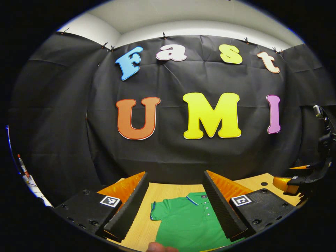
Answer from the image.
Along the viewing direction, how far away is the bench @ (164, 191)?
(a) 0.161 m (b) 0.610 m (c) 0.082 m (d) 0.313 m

d

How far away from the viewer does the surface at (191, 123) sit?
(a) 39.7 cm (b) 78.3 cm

a

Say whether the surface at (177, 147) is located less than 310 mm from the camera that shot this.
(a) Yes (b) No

b

